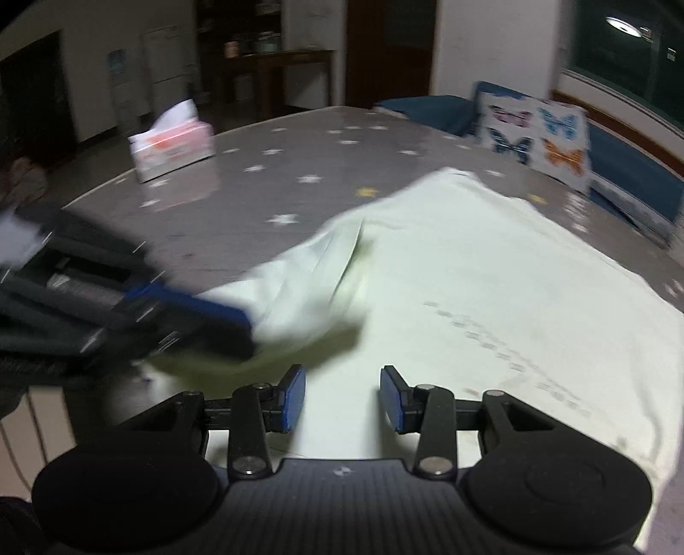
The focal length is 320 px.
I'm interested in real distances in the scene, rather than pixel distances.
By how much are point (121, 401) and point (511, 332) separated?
282mm

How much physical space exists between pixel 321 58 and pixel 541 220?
106.59 inches

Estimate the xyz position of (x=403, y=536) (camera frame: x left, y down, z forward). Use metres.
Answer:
(-0.009, 0.034, 0.035)

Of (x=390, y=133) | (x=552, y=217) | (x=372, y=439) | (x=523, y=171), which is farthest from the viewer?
(x=390, y=133)

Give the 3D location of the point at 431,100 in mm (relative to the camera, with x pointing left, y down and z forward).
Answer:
(-481, -1042, 1424)

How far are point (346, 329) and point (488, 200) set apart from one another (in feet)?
0.861

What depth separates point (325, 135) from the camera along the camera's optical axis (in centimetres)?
51.2

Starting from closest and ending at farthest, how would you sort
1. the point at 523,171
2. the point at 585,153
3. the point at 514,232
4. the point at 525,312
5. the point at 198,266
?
1. the point at 525,312
2. the point at 198,266
3. the point at 514,232
4. the point at 523,171
5. the point at 585,153

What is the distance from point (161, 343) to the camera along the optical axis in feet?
0.344

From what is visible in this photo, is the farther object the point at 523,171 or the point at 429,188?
the point at 523,171

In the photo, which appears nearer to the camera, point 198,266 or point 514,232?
point 198,266

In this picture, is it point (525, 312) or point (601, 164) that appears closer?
point (525, 312)

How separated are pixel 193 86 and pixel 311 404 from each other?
515.8 cm

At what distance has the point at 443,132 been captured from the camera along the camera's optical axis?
564mm

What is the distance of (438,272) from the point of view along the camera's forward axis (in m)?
0.259

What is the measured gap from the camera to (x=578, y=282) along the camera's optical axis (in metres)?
0.256

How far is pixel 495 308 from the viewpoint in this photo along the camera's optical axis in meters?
0.231

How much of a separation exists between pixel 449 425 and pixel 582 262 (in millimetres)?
322

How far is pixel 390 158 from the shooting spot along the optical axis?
0.437m

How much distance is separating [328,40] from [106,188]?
2723mm

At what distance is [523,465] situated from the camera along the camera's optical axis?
46 mm

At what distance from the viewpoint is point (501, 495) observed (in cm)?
4.0

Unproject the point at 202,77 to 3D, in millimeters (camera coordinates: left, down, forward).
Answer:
(2107, -3299, 3668)
